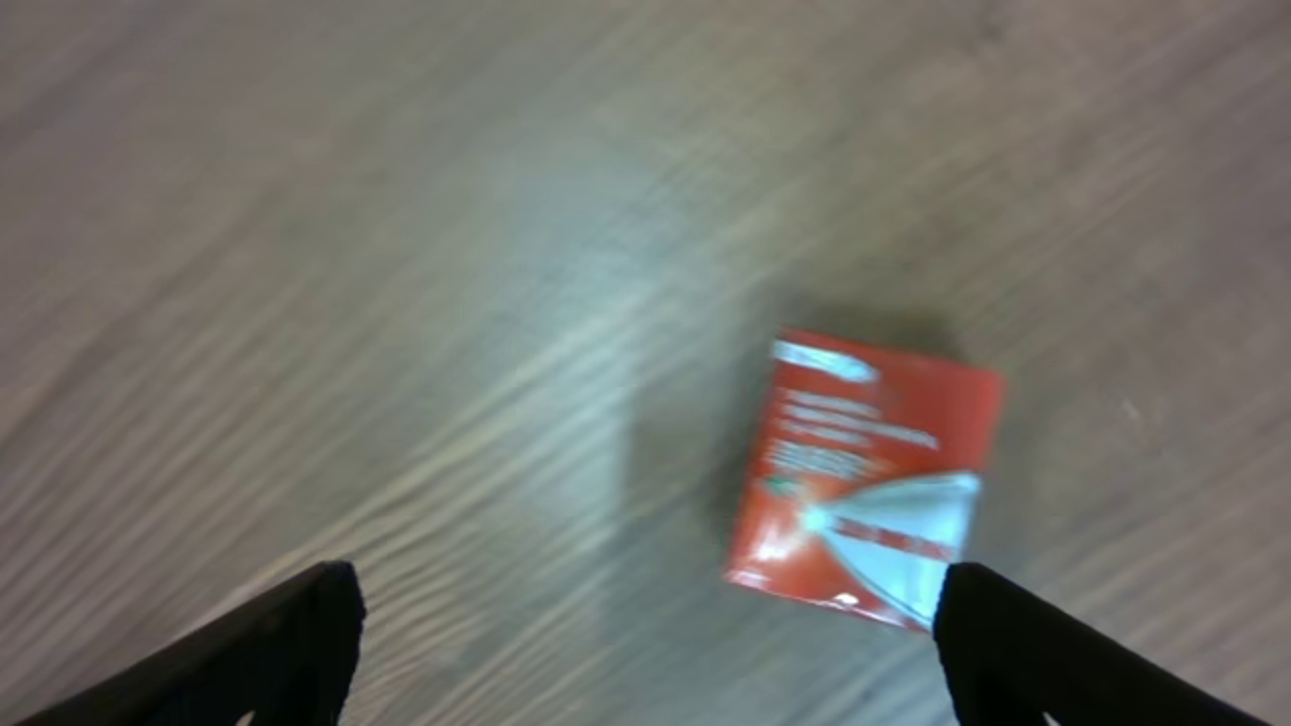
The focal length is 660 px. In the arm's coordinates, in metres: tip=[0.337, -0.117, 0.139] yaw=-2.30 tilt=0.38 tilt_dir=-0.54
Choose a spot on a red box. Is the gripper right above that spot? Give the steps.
Red box: pixel (862, 487)
Spot straight below the gripper: (672, 433)
Offset right in the picture ≈ 0.061 m
Offset up in the picture ≈ -0.011 m
Picture right, in the arm's axes = (cos(yaw), sin(yaw)) = (cos(-2.30), sin(-2.30)) = (-0.666, -0.746)
Picture up, in the arm's axes = (-sin(yaw), cos(yaw)) = (0.746, -0.666)
Move = offset right × picture right + offset up × picture up = 0.061 × (-0.666, -0.746) + (-0.011) × (0.746, -0.666) = (-0.049, -0.038) m
New position = tip + move = (0.337, -0.117) + (-0.049, -0.038) = (0.288, -0.155) m
Distance to move = √((-0.049)² + (-0.038)²) = 0.062 m
Lined up (within 0.02 m)? 0.062 ≥ 0.02, so no
